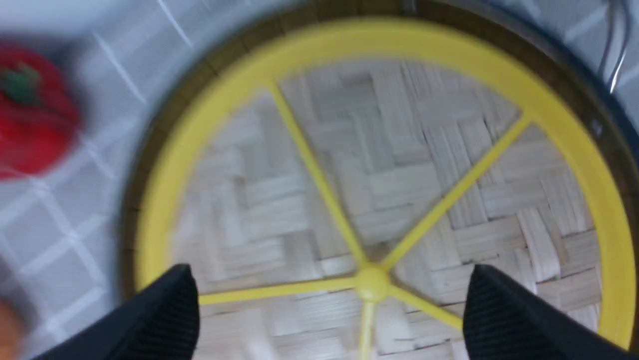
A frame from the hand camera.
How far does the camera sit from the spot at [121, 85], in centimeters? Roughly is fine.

Around 28 cm

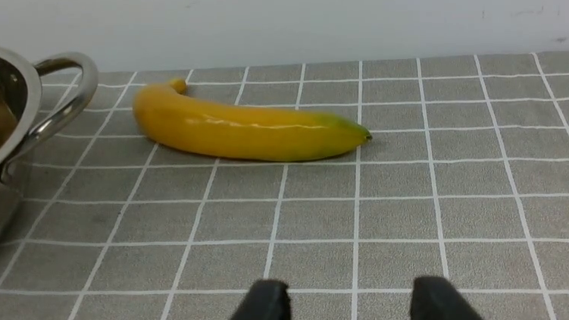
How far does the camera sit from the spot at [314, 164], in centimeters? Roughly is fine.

Around 46 cm

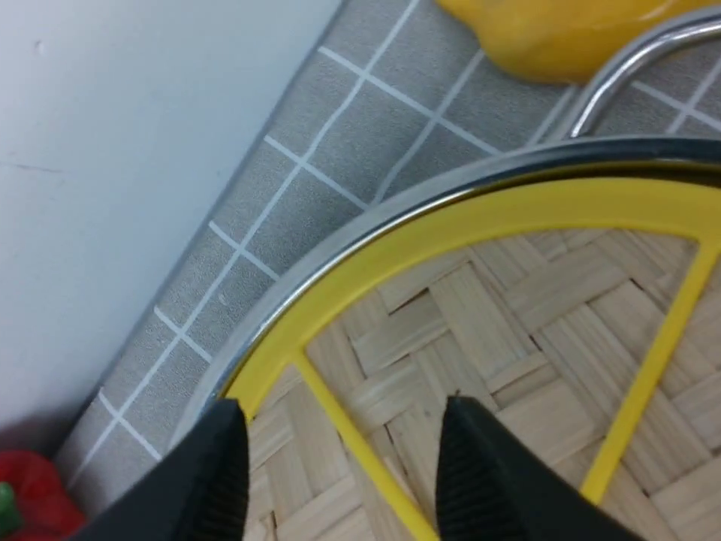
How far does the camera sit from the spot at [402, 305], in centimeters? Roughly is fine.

Around 17 cm

